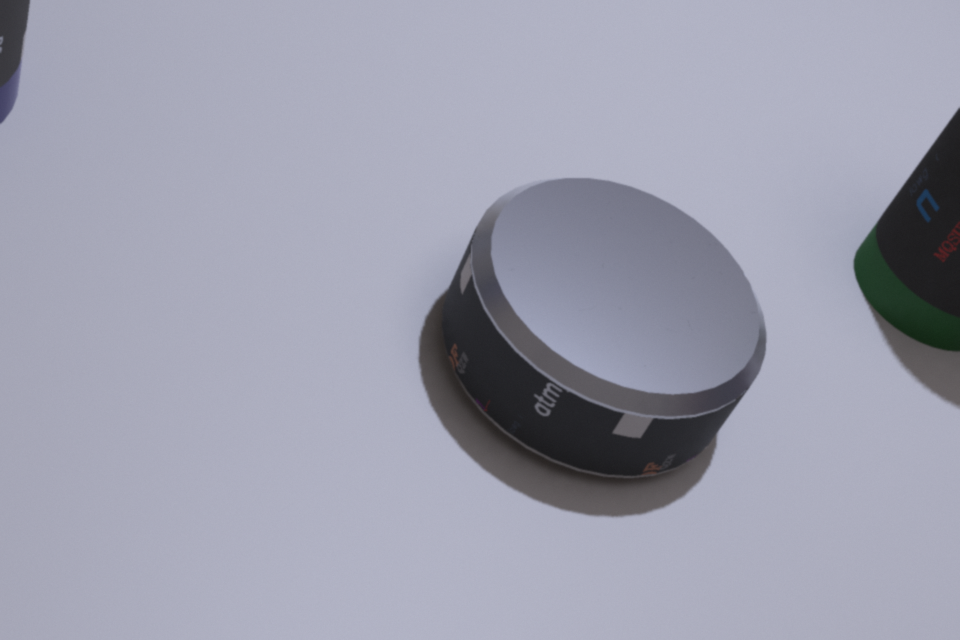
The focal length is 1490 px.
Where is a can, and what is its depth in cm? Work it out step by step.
Location: (601, 327)
Edges: (469, 242), (731, 411)
Apparent size = √((731 - 469)² + (411 - 242)²) = 312 px
Real size ≈ 8.1 cm
Depth = focal length · real size / apparent size = 1490 · 8.1 / 312 = 38.7 cm
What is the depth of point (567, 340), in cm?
37.5
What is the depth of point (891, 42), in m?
0.597
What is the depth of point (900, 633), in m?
0.393
